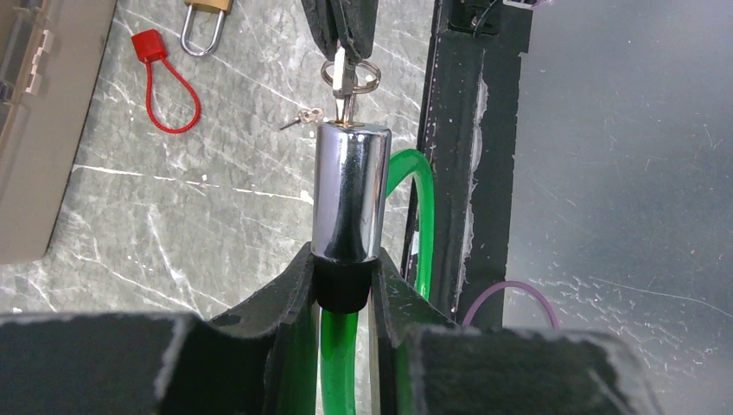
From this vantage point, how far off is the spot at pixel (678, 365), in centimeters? 44.6 cm
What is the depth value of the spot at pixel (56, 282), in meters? 0.432 m
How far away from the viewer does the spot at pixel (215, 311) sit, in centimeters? 43.5 cm
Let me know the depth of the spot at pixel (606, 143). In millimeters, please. 486 mm
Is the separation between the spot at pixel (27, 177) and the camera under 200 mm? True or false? false
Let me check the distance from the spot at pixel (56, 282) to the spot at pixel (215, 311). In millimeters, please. 190 mm
